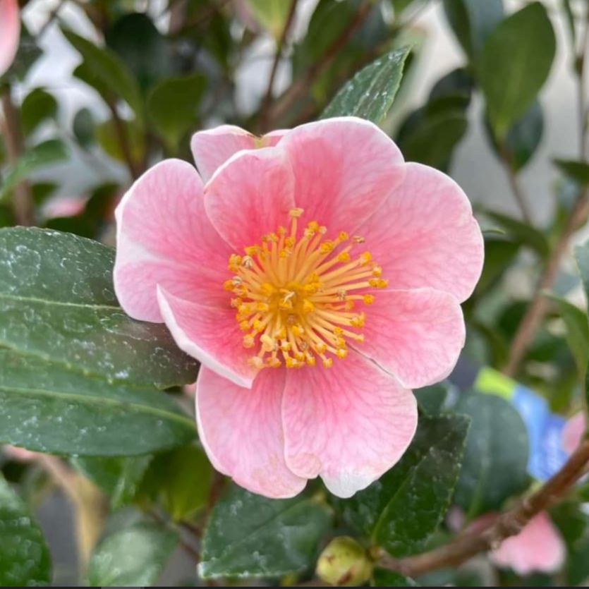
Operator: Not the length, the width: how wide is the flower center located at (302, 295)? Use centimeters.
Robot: Somewhere near 3.2 centimeters.
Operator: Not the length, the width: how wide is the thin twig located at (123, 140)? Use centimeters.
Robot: Somewhere near 0.3 centimeters.
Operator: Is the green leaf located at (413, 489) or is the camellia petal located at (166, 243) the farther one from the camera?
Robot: The green leaf.
